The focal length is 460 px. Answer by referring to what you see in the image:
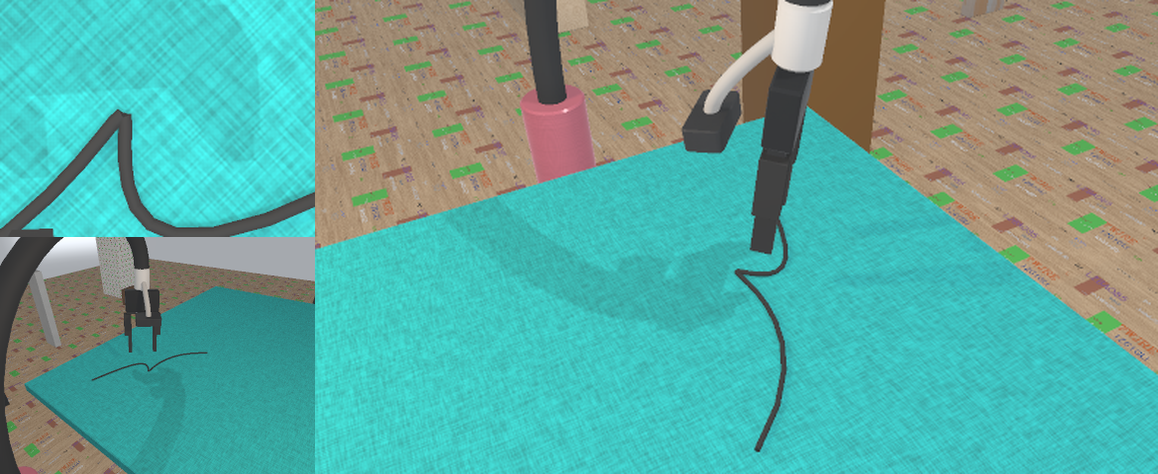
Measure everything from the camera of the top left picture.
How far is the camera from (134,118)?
0.549 feet

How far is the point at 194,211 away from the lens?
0.173 metres

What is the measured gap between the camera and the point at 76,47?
0.163m

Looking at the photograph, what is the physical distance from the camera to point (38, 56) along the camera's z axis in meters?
0.161

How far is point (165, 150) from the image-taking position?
170mm

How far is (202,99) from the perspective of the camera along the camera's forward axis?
16.9 cm

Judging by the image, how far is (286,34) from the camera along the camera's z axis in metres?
0.171
